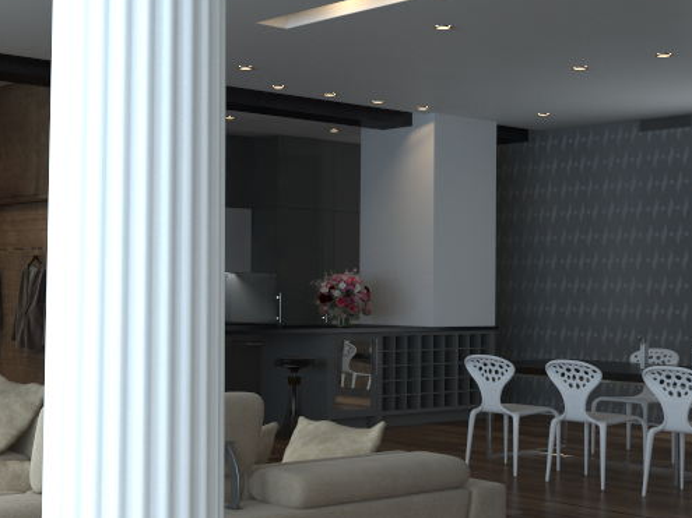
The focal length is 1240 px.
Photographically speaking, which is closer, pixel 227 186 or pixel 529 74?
pixel 529 74

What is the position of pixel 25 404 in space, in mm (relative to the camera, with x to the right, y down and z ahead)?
(-1717, 782, 6526)

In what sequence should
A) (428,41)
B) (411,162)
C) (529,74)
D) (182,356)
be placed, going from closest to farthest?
(182,356) → (428,41) → (529,74) → (411,162)

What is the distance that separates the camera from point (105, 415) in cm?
110

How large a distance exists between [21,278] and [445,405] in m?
4.47

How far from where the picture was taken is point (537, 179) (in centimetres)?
1345

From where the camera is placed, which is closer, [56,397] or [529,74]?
[56,397]

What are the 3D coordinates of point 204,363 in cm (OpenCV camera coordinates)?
(-13, 10, 114)

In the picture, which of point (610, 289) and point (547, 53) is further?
point (610, 289)

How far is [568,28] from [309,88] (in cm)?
293

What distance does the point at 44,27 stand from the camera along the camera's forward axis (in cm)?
805

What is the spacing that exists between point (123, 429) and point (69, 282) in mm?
144

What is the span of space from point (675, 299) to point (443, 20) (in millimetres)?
5329

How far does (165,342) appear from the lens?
3.64ft

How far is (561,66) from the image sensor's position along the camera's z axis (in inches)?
379

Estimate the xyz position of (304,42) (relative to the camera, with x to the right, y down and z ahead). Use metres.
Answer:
(-0.29, -1.51, 8.65)

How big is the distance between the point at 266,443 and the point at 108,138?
124 inches

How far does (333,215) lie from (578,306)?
9.72 feet

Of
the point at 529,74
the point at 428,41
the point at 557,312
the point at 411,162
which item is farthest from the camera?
the point at 557,312

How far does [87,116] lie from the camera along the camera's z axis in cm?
112

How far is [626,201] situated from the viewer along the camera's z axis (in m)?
12.7

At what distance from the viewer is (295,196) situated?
45.4 ft

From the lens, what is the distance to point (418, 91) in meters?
10.8
